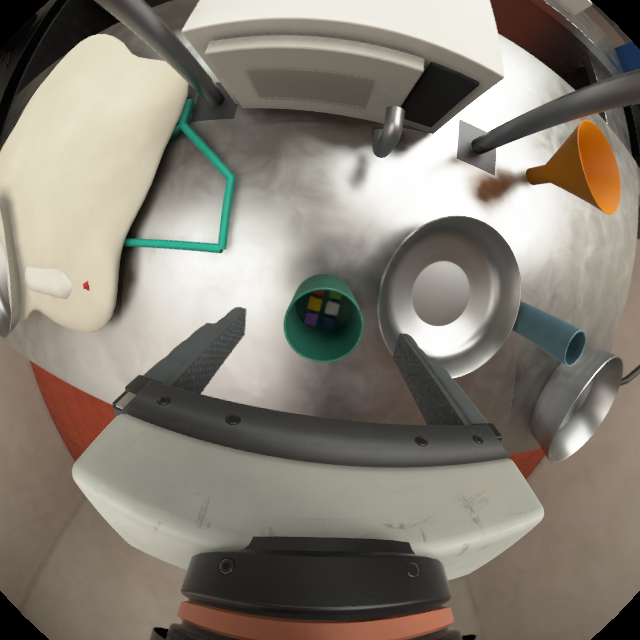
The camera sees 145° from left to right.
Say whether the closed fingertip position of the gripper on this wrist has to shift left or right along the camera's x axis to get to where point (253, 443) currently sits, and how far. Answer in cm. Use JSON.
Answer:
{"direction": "left", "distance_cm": 1.9}

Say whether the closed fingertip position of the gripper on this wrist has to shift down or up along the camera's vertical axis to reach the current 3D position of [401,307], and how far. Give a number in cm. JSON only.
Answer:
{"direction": "up", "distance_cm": 2.7}

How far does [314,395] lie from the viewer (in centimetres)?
36.3

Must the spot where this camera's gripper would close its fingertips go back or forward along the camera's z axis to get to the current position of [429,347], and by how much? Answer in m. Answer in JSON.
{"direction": "forward", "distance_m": 0.110}

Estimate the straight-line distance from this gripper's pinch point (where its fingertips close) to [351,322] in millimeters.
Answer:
94

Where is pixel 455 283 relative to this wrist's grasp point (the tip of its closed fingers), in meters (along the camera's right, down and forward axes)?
(0.178, -0.060, 0.091)

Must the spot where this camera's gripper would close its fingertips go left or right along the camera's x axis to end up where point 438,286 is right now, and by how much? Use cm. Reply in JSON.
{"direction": "right", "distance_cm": 15.2}

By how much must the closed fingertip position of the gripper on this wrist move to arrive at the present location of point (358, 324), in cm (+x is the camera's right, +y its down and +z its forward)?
(3.8, -0.7, 4.8)

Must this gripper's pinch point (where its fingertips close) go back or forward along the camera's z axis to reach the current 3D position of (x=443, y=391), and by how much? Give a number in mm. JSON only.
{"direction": "back", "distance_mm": 86}

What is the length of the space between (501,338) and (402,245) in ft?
0.630

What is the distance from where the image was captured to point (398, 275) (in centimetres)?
28.9

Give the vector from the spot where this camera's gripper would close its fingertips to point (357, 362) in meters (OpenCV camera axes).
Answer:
(0.050, 0.047, 0.136)

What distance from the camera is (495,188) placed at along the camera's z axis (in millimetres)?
260

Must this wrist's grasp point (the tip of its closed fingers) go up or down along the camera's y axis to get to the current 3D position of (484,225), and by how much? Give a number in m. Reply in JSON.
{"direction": "up", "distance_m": 0.119}

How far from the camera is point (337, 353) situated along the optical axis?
258 mm

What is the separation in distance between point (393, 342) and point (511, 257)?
0.187m

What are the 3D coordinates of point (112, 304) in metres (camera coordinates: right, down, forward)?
(-0.314, -0.023, 0.291)

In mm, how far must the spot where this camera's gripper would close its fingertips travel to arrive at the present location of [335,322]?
116

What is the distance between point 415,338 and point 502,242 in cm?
16.8

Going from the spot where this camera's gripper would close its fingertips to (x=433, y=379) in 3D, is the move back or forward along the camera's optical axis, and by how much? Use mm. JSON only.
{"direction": "back", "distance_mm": 73}
